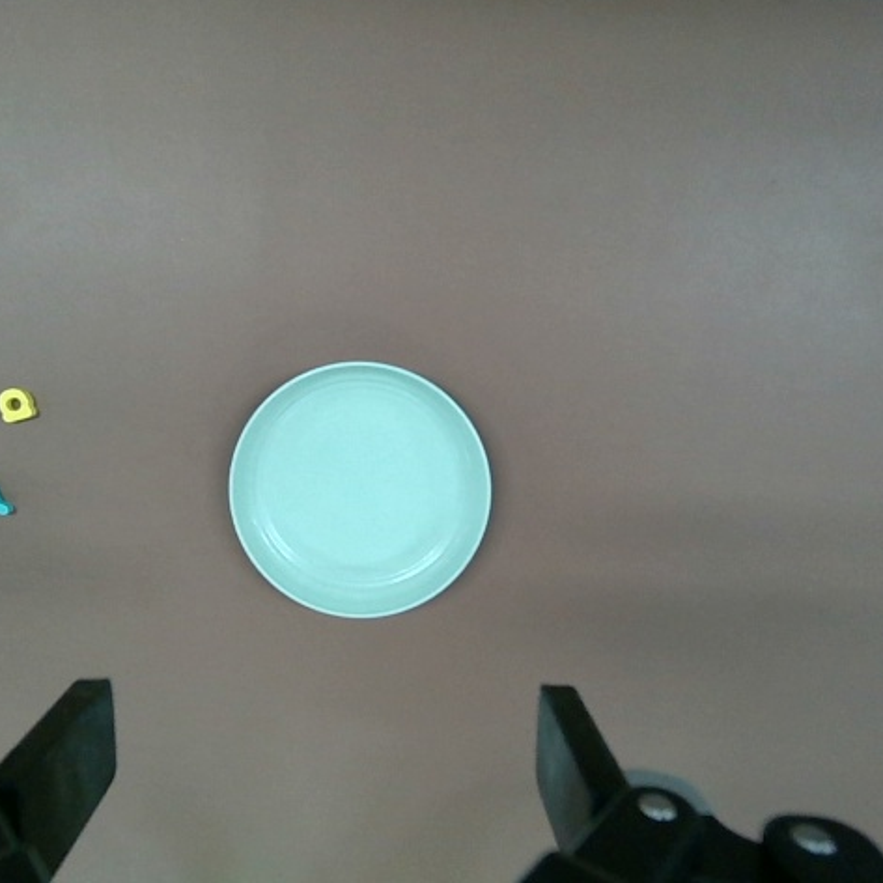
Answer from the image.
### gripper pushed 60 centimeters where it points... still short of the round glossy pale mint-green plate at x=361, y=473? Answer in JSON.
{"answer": false}

